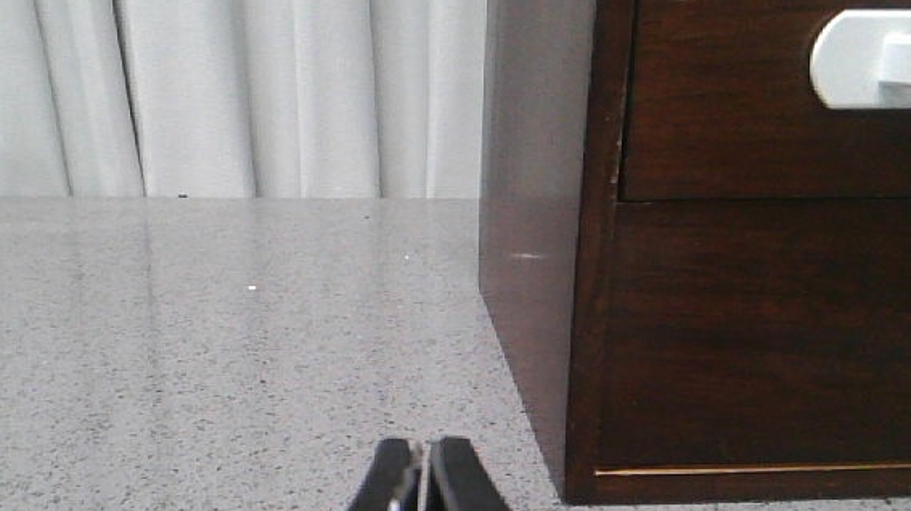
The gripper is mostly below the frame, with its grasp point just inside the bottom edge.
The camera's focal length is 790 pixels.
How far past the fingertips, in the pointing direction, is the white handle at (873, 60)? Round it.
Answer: about 15 cm
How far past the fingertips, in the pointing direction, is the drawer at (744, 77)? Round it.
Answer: about 16 cm
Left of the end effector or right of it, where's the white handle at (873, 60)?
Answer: right
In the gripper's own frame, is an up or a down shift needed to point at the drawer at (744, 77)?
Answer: up
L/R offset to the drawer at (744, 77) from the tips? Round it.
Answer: right 10 cm
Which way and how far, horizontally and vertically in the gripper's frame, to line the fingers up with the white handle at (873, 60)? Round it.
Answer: right 14 cm; up 5 cm
